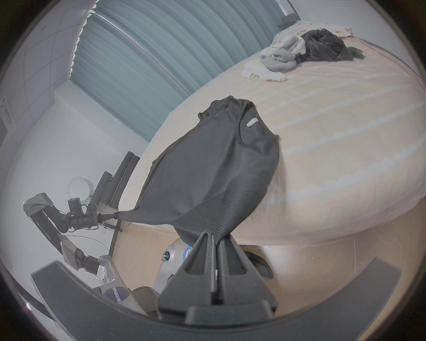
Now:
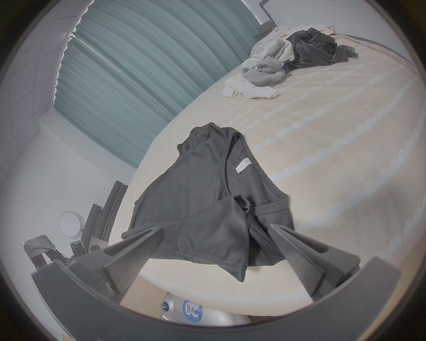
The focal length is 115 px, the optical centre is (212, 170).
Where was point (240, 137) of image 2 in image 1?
[252, 105]
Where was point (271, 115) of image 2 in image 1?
[278, 93]
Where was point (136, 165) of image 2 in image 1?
[149, 137]
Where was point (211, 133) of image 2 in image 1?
[229, 103]
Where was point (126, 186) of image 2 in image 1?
[137, 156]
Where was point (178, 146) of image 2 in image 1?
[199, 114]
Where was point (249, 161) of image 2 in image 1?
[256, 119]
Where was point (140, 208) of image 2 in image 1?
[159, 164]
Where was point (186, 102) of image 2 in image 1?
[205, 81]
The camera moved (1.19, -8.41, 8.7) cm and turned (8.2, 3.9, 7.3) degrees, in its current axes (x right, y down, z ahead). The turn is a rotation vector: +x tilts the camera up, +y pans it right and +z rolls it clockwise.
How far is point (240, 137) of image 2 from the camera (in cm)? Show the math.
In image 1: (252, 105)
Lens distortion: too large to triangulate
Estimated depth ≈ 25.4 cm
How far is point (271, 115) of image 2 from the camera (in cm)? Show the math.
In image 1: (278, 93)
Lens distortion: too large to triangulate
Estimated depth ≈ 23.2 cm
